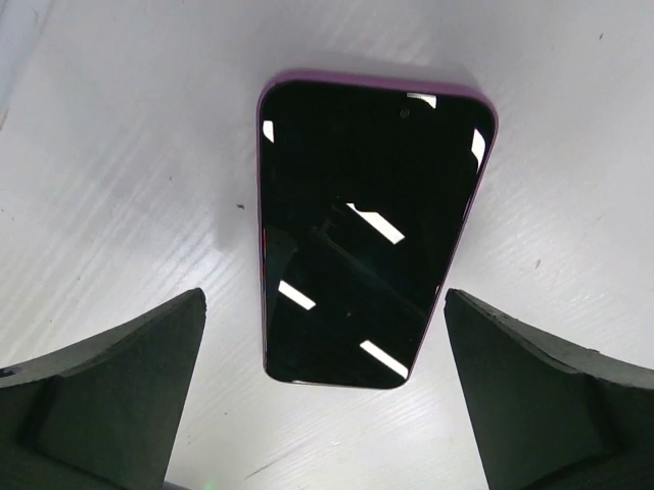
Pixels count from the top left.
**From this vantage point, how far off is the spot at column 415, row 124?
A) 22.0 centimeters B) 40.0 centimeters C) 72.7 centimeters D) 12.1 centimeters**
D)

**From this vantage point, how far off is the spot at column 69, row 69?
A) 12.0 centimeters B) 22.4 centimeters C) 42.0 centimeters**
A)

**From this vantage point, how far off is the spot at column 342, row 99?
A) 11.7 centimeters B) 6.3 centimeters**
A)

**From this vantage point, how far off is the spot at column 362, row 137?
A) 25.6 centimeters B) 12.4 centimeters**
B)

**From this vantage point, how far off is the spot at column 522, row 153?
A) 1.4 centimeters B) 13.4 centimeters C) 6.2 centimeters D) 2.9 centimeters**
B)

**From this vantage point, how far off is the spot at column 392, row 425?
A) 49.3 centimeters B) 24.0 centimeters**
B)

